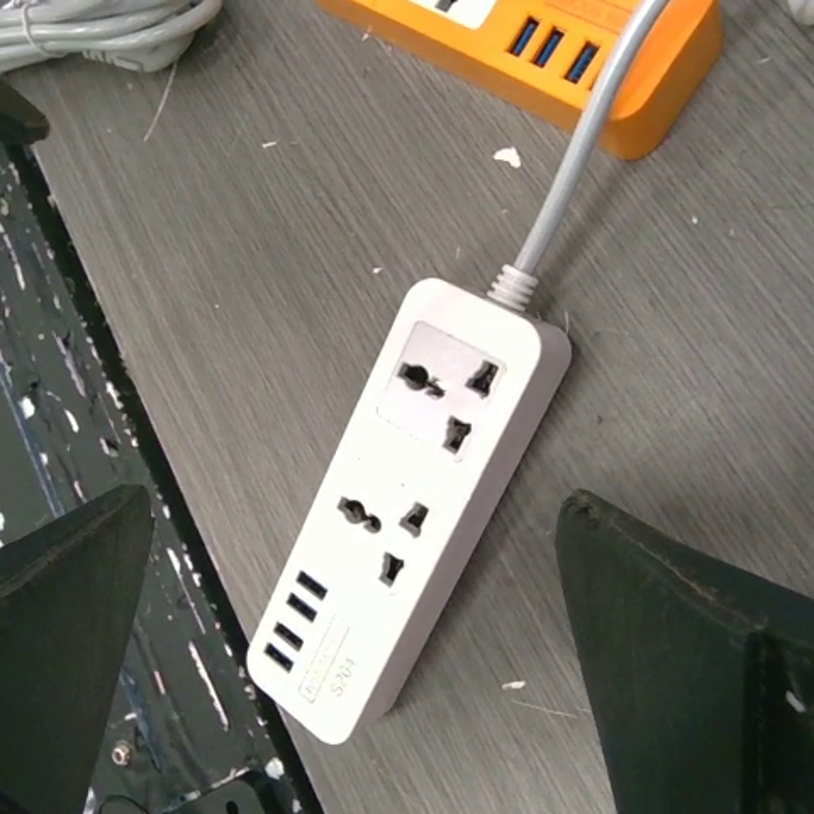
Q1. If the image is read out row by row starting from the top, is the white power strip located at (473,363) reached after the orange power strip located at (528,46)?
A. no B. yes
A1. B

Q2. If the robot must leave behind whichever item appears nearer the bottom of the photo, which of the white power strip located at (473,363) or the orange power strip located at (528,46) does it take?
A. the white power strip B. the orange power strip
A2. B

